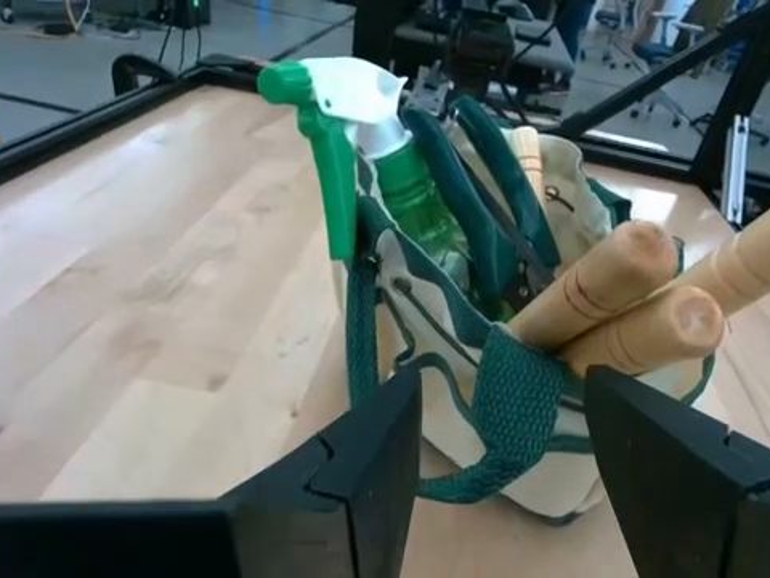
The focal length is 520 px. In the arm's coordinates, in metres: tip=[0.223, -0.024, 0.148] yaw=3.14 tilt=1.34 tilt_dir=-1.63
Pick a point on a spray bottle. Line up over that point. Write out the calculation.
Spray bottle: pixel (342, 90)
Where the gripper would land: below the image
Gap right in the image: about -0.058 m
Gap up in the image: about 0.136 m
Image right, in the arm's axes = (cos(yaw), sin(yaw)) = (cos(3.14), sin(3.14)) = (-1.000, 0.002)
Image up, in the arm's axes = (-sin(yaw), cos(yaw)) = (-0.002, -1.000)
Move = gap right * image right + gap up * image up = -0.058 * (-1.000, 0.002) + 0.136 * (-0.002, -1.000) = (0.058, -0.136) m
Goal = tip + move = (0.223, -0.024) + (0.058, -0.136) = (0.281, -0.160) m
Length of the move = sqrt(0.058^2 + (-0.136)^2) = 0.148 m
Already lined up (within 0.02 m)? 0.148 >= 0.02, so no
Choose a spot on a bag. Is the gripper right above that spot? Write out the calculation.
Bag: pixel (502, 394)
Where the gripper would land: below the image
Gap right in the image: about 0.012 m
Gap up in the image: about 0.032 m
Image right, in the arm's axes = (cos(yaw), sin(yaw)) = (cos(3.14), sin(3.14)) = (-1.000, 0.002)
Image up, in the arm's axes = (-sin(yaw), cos(yaw)) = (-0.002, -1.000)
Move = gap right * image right + gap up * image up = 0.012 * (-1.000, 0.002) + 0.032 * (-0.002, -1.000) = (-0.012, -0.032) m
Goal = tip + move = (0.223, -0.024) + (-0.012, -0.032) = (0.211, -0.056) m
Length of the move = sqrt((-0.012)^2 + (-0.032)^2) = 0.034 m
Lined up (within 0.02 m)? 0.034 >= 0.02, so no
